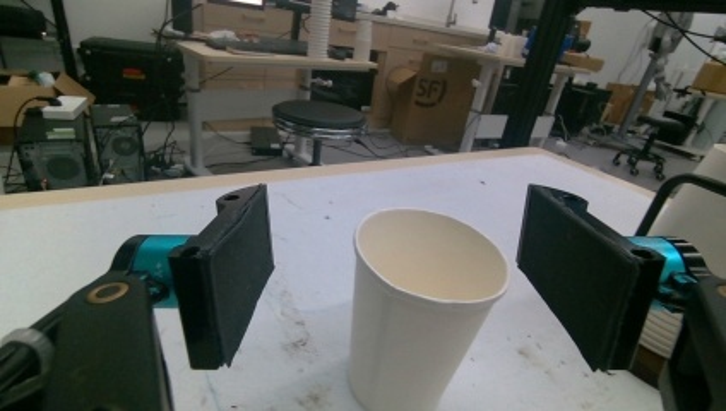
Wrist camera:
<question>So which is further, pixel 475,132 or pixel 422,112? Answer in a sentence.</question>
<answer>Looking at pixel 475,132 and pixel 422,112, the one further back is pixel 422,112.</answer>
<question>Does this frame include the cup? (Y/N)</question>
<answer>Y</answer>
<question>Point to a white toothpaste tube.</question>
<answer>I don't see the white toothpaste tube anywhere in the frame.</answer>
